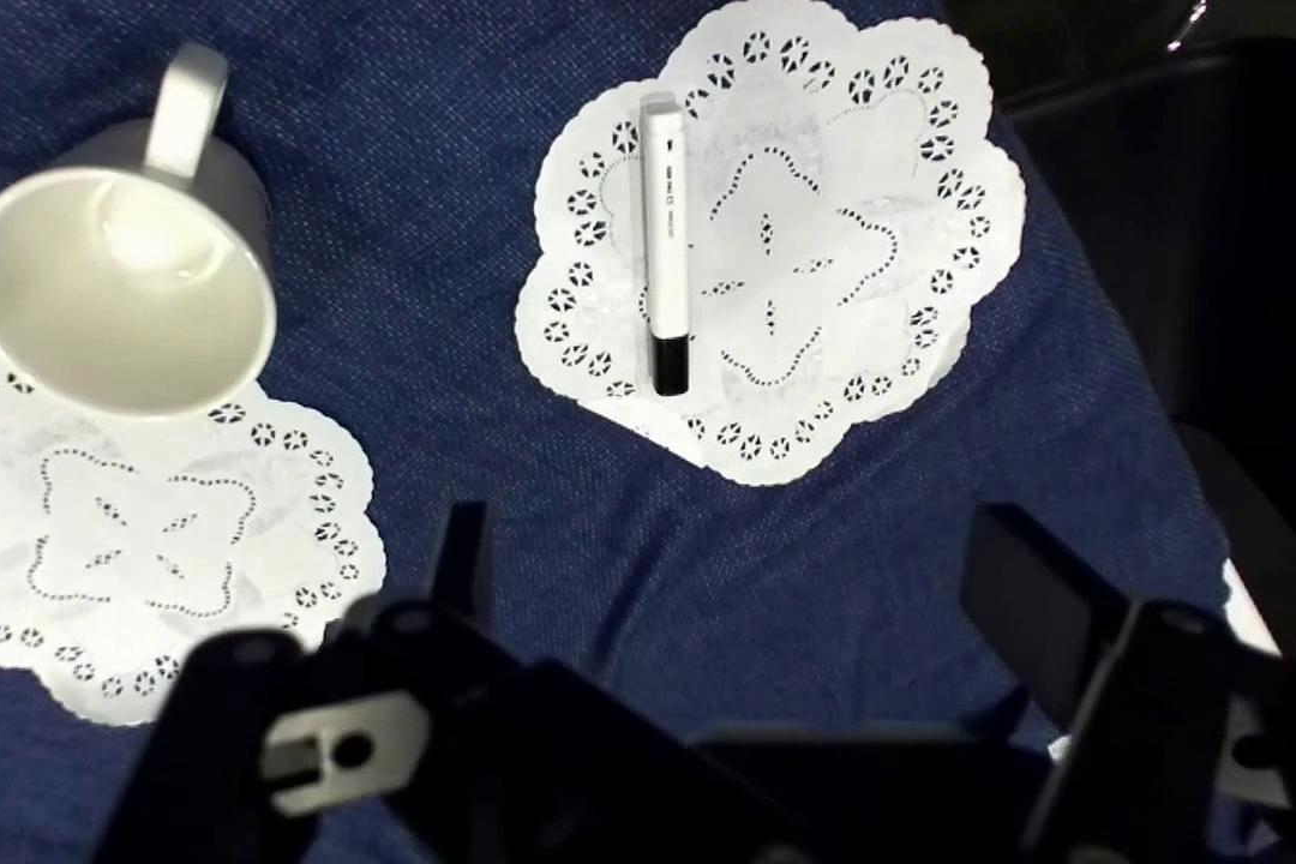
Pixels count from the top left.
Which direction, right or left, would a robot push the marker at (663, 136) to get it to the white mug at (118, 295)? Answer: left
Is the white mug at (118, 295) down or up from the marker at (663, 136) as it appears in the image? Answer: down
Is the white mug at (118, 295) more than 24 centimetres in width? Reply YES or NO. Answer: NO
